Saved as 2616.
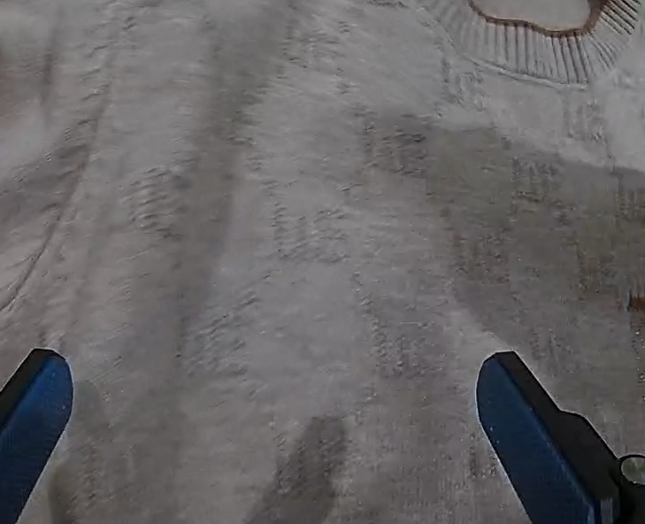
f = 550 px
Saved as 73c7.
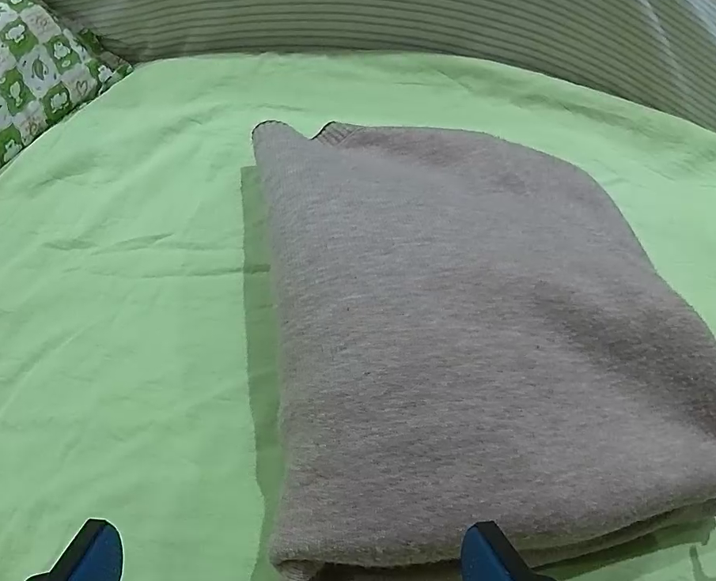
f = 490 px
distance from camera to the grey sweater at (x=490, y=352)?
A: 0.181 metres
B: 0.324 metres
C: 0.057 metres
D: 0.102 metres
A
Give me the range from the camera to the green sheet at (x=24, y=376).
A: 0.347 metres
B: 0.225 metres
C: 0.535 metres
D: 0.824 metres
B
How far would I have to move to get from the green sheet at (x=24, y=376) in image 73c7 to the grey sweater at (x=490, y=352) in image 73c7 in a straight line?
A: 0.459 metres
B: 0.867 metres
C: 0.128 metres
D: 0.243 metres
D
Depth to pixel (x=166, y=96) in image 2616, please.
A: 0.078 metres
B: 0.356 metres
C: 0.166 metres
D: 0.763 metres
C
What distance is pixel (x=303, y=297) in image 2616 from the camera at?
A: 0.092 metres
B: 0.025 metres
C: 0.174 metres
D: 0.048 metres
C
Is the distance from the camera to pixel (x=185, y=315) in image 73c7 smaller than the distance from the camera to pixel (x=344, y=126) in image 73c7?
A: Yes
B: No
A
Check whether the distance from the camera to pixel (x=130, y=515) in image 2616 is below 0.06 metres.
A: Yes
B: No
B
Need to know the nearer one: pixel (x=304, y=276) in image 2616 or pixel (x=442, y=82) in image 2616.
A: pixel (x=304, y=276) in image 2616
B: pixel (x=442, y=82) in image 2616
A
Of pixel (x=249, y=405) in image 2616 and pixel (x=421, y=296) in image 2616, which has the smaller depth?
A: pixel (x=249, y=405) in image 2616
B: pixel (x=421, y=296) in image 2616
A
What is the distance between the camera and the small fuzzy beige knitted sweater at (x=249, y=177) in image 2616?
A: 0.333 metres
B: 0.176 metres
B
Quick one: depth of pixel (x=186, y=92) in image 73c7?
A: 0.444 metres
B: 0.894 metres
A
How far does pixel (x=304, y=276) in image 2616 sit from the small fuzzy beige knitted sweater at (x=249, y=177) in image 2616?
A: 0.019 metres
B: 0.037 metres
B
